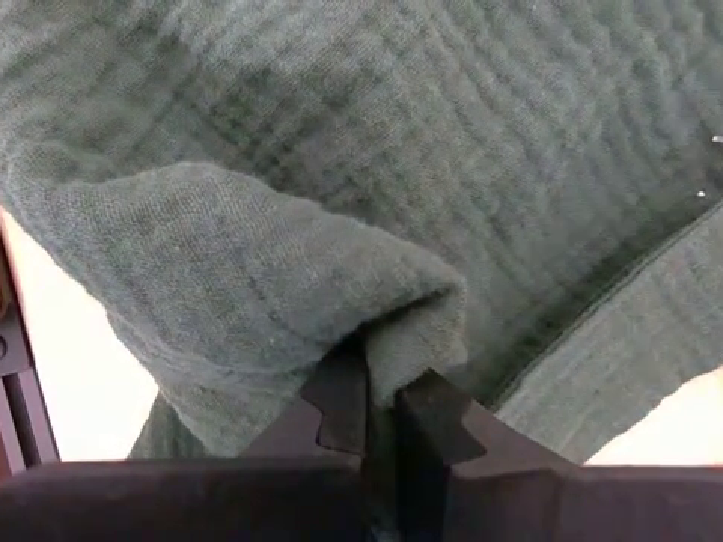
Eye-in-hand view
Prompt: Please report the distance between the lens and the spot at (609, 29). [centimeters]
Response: 13.0 centimeters

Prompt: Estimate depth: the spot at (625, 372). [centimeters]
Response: 12.9 centimeters

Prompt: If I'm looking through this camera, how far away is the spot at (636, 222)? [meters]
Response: 0.140 meters

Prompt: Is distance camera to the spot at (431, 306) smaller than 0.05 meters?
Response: no

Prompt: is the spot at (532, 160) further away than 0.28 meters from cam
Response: no

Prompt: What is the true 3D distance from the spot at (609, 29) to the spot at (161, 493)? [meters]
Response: 0.147 meters

